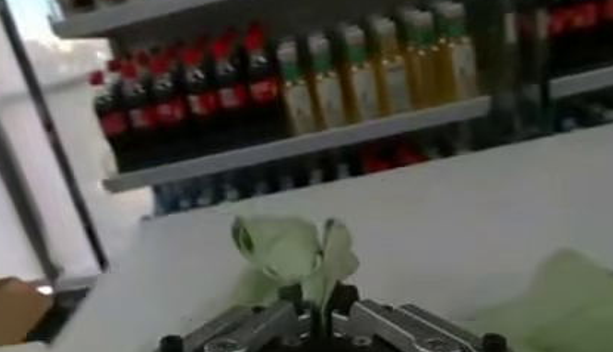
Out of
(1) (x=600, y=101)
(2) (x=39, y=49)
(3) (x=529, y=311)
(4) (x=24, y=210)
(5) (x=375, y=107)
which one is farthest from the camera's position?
(4) (x=24, y=210)

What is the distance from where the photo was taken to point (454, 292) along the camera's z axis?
0.384 m

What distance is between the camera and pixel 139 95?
1072 millimetres

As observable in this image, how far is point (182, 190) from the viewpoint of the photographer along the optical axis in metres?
1.367

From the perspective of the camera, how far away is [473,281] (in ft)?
1.281

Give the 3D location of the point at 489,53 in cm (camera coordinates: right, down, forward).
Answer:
(37.7, -25.1, 101.8)

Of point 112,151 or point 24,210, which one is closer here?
point 112,151

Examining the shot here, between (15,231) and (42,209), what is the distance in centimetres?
16.1

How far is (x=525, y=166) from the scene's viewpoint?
21.82 inches

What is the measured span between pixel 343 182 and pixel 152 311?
11.03 inches

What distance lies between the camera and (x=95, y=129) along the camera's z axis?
1774mm

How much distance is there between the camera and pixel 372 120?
3.553 ft

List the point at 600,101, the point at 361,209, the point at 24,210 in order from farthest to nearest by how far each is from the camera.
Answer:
the point at 24,210 > the point at 600,101 > the point at 361,209

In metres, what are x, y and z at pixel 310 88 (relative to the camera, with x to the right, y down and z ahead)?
(0.008, -0.195, 1.087)

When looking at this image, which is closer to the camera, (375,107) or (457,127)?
(375,107)

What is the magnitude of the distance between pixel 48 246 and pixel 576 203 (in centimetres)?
210.5

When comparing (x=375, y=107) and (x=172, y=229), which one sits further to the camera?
(x=375, y=107)

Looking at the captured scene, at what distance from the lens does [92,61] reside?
5.497 ft

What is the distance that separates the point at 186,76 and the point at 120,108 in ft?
0.565

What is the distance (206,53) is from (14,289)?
1.432 metres

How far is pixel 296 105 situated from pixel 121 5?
1.393ft

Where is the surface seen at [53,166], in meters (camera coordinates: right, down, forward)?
(-1.019, -0.038, 1.915)

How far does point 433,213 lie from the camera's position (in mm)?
502
